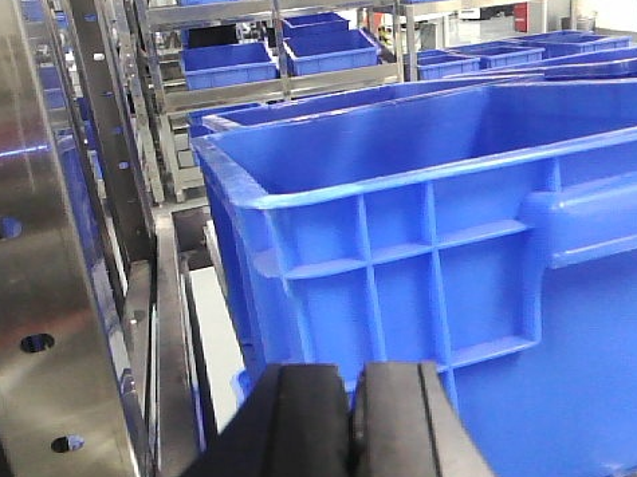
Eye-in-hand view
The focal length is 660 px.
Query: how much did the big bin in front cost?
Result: can't tell from the photo
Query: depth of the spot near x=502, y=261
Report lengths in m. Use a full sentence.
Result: The spot near x=502, y=261 is at a depth of 0.274 meters.
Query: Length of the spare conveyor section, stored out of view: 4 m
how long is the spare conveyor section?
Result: The spare conveyor section is 4 m long.
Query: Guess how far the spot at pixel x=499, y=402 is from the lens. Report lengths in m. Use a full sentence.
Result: The image puts the spot at pixel x=499, y=402 at a depth of 0.295 meters.
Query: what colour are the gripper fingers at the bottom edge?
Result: black or dark grey
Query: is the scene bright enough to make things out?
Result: Yes, it's brightly lit and the main objects are easy to make out.
